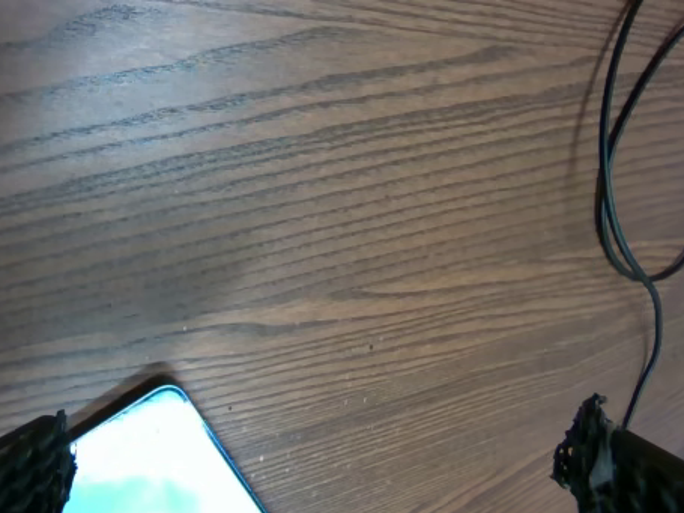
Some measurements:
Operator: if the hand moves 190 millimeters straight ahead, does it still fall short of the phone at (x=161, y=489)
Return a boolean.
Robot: false
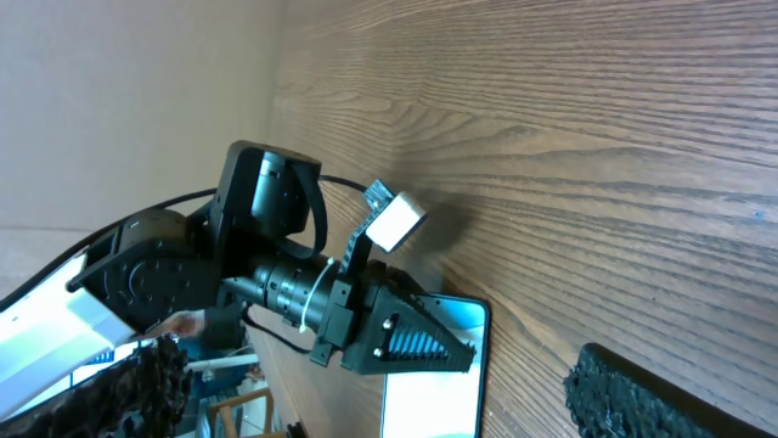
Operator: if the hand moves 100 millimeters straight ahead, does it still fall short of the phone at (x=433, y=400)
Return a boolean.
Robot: true
